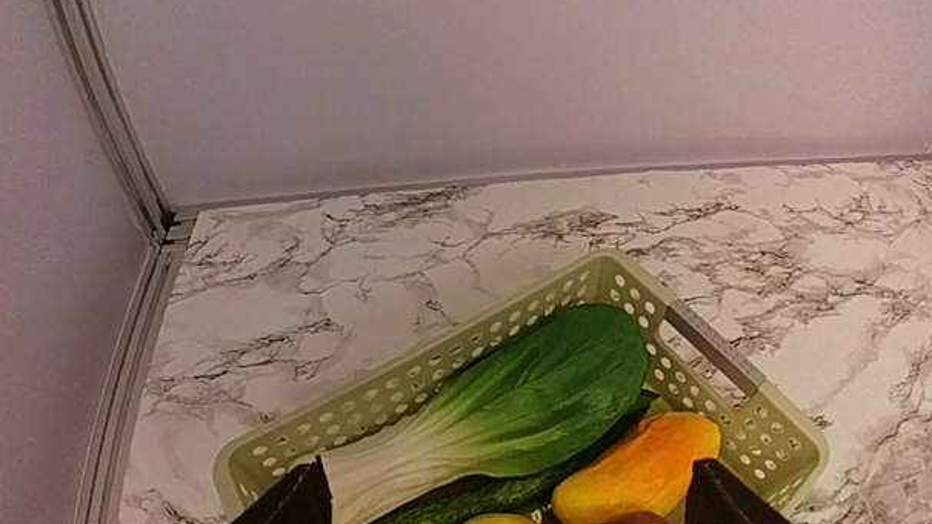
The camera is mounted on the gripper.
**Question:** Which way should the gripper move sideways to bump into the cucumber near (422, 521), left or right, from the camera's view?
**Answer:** left

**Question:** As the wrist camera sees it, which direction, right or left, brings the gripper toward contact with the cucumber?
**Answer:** left

